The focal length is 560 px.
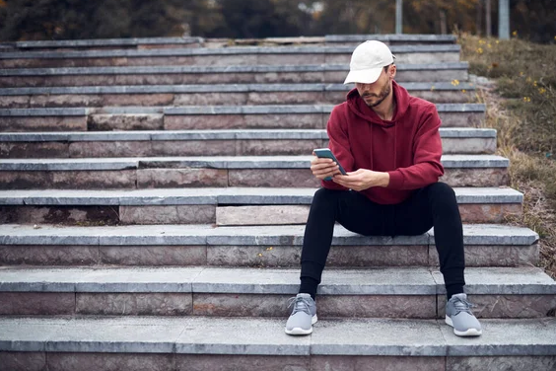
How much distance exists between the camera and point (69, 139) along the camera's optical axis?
4588 millimetres

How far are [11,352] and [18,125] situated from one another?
2843mm

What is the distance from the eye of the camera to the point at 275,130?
15.0 ft

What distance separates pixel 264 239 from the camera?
3395 millimetres

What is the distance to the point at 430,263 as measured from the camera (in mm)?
3309

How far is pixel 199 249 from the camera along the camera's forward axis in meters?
3.47

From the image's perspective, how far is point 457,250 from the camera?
2.78 m

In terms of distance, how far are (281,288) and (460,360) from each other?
980mm

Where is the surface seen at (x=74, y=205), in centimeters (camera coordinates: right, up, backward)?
(-142, -14, -390)

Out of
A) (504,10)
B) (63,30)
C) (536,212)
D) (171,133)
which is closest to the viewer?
(536,212)

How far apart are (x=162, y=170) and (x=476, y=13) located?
49.4 ft

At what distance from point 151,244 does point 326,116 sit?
2070mm

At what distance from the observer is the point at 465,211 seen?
360cm

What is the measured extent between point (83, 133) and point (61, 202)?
97cm

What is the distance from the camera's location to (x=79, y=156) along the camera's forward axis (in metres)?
4.63

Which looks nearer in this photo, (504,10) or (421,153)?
(421,153)

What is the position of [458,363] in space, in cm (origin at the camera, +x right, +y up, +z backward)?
(87, -86, -270)

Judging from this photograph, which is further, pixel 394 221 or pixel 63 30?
pixel 63 30

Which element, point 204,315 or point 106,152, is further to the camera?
point 106,152

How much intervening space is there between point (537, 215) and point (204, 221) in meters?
2.19

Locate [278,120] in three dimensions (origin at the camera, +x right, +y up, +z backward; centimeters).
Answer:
(0, 57, -491)

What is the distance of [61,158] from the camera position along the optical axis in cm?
462

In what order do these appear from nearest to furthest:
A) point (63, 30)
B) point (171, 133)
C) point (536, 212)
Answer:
1. point (536, 212)
2. point (171, 133)
3. point (63, 30)
